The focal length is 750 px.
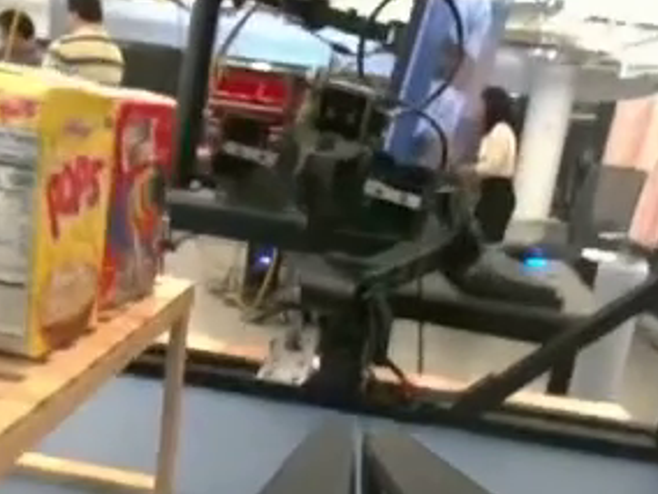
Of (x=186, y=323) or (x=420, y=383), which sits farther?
(x=420, y=383)

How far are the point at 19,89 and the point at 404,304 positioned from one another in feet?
3.062

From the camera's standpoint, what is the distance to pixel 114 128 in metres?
0.395

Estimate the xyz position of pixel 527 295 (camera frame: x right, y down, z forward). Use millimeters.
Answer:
(309, 78, 1194)

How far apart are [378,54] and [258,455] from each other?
2.732 ft

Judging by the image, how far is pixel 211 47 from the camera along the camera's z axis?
129.0 cm

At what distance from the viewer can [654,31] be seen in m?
4.378

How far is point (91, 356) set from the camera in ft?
1.136

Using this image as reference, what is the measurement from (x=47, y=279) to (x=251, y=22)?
1213 millimetres

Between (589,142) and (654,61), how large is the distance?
54.1cm

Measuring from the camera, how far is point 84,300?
367 millimetres

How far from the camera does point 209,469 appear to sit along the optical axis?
0.607 metres

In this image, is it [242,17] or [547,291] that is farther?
[242,17]

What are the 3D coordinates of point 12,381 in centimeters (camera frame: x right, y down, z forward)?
(-13.1, 5.6, 30.1)

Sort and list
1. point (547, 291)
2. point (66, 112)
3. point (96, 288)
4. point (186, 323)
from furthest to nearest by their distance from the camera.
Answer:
point (547, 291)
point (186, 323)
point (96, 288)
point (66, 112)

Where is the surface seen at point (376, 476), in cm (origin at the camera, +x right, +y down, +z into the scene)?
(0.6, 2.7, 8.7)

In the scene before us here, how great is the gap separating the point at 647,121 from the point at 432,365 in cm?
378.9

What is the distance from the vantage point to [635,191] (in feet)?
14.696

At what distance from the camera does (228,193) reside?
4.236 ft

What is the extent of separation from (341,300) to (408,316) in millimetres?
439

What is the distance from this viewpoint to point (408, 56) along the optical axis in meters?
1.058

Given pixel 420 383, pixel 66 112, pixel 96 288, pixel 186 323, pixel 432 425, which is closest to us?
pixel 66 112
